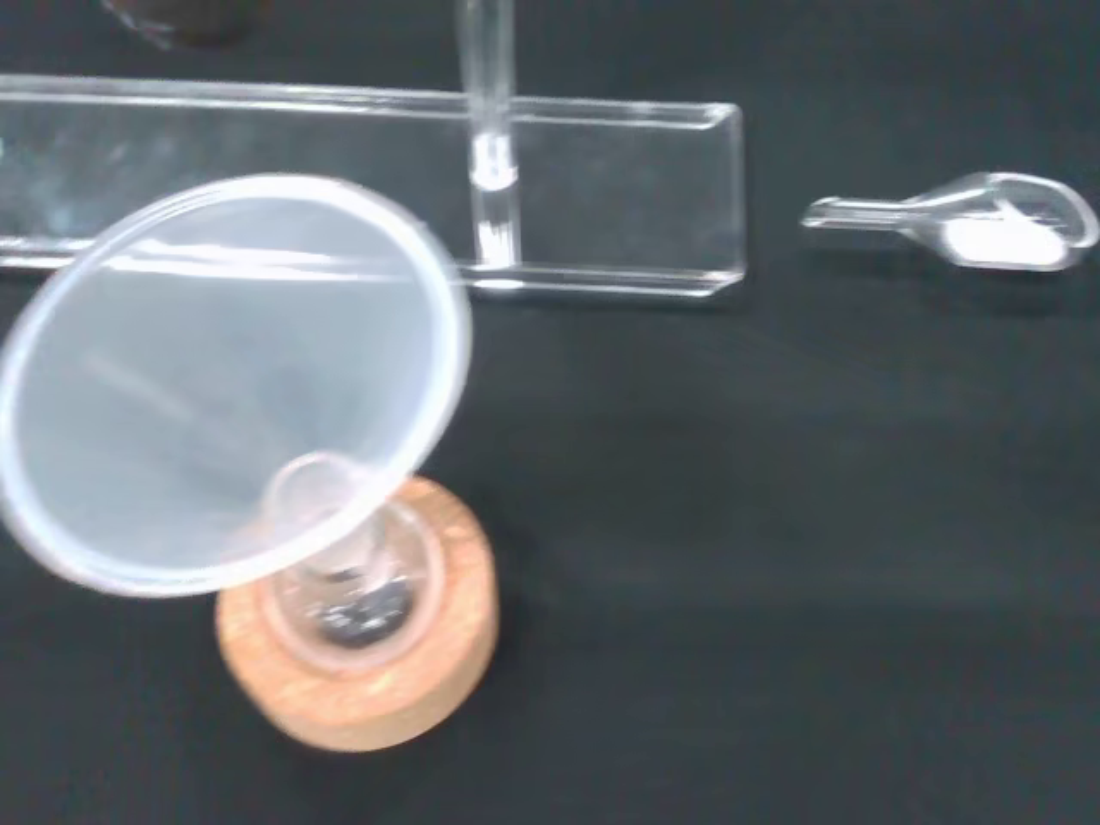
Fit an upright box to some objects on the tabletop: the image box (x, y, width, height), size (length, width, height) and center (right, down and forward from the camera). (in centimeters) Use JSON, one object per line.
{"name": "round wooden stand", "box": [217, 478, 281, 273], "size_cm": [8.2, 6.4, 2.4], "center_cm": [-5.2, 6.7, 32.1]}

